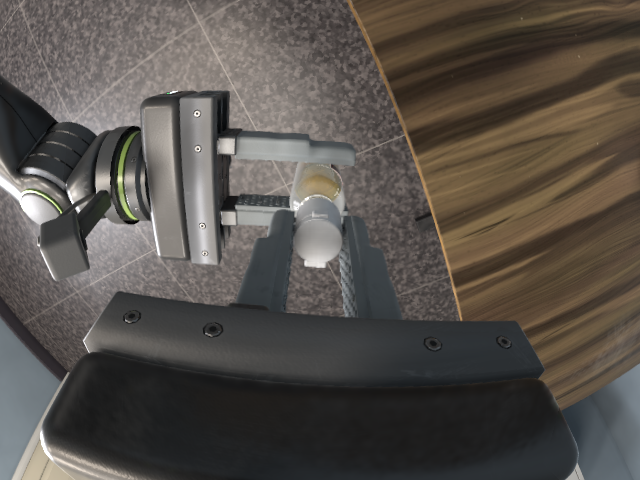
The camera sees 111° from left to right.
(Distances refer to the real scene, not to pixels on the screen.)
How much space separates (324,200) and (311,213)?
16mm

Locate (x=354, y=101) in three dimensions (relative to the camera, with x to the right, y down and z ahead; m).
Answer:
(0.104, -0.418, 0.933)

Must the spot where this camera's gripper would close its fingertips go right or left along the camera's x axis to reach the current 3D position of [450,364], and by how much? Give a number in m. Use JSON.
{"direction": "right", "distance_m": 0.030}

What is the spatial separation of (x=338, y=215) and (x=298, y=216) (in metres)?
0.019

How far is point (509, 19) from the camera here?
20.3cm

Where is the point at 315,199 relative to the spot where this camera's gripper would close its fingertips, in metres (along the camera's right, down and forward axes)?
(-0.001, -0.015, -0.003)

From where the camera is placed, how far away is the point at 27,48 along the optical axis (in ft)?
2.472

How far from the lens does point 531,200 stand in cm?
28.5

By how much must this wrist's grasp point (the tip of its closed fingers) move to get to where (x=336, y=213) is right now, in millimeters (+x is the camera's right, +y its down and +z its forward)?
(9, -8, -8)

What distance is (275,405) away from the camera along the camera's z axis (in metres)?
0.054

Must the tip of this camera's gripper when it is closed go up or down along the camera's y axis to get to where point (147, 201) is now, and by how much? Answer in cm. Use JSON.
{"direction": "up", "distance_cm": 1.9}

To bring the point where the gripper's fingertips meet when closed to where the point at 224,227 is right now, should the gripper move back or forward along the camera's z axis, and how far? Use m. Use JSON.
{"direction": "forward", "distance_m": 0.080}

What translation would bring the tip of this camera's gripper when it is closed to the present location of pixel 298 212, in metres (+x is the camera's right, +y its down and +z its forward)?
(-0.009, -0.009, -0.003)

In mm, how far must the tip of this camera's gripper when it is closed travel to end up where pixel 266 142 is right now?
67

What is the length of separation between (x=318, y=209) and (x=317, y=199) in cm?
1.2

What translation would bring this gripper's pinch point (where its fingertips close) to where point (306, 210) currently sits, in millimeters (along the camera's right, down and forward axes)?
(-5, -9, -11)

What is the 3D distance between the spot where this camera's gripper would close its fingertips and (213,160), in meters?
0.076

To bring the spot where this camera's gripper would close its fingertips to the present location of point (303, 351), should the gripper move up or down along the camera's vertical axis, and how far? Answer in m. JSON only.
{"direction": "down", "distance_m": 0.028}

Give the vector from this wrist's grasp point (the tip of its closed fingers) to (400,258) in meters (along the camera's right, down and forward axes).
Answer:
(0.302, 0.074, 1.045)

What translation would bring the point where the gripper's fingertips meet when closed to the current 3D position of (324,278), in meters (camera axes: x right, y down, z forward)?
(0.018, 0.151, 1.088)
